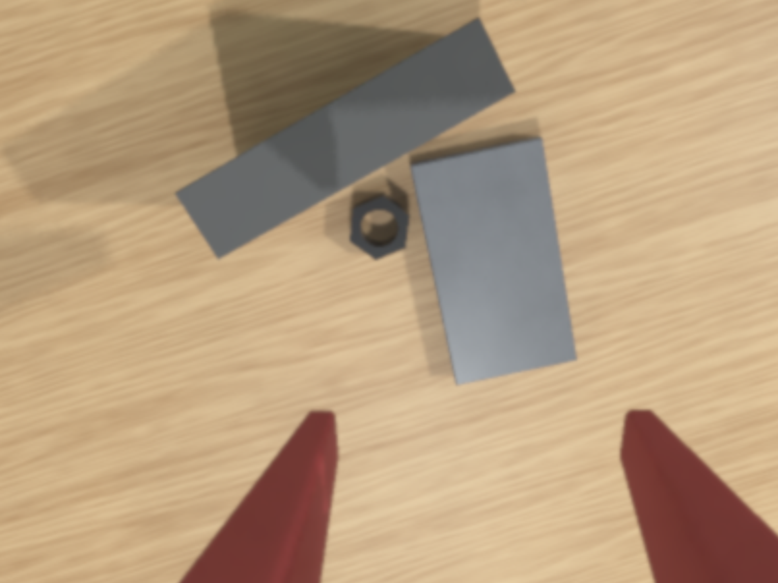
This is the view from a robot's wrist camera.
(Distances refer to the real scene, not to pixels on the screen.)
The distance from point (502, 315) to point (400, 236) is 2.4 inches.
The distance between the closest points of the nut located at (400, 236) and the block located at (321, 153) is 0.7 inches.
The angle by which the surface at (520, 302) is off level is 0°.
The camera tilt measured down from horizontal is 74°.
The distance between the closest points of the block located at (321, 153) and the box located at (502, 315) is 0.5 inches.
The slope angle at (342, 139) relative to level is 0°.
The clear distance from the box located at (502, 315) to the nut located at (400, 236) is 0.2 inches.
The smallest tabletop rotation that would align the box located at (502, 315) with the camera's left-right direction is 78°.
